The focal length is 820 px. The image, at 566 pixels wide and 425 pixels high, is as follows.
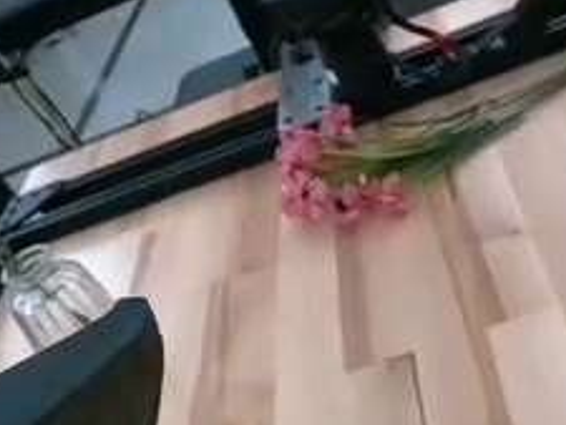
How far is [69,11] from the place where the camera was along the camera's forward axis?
1.049 meters

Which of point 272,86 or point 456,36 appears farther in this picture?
point 272,86

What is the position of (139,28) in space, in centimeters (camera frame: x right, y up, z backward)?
(-67.7, 87.8, -391.3)

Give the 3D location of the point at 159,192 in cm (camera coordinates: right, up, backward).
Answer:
(-11.2, 1.9, -76.0)

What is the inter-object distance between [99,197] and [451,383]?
17.35 inches

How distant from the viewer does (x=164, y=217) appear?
2.410ft

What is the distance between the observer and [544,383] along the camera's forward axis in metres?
0.419

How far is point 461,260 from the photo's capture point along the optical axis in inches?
20.45

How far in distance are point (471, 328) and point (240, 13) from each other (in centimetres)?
66.4

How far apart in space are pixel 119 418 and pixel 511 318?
40.3 cm

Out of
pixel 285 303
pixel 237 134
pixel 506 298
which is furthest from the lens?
pixel 237 134

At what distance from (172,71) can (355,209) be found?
2832 millimetres

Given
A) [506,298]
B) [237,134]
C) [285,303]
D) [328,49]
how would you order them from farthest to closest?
[237,134] > [328,49] > [285,303] > [506,298]

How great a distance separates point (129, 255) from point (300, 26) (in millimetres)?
242

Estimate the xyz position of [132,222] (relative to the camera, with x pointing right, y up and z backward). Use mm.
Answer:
(-136, -9, -751)

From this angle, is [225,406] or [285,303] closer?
[225,406]

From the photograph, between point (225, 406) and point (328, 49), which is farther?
point (328, 49)

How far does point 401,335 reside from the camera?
0.490 metres

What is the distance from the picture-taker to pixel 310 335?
20.69 inches

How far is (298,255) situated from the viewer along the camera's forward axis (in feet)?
1.973

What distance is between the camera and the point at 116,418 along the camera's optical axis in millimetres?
90

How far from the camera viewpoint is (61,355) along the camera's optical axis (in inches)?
3.47

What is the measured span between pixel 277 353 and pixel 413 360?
0.096 meters
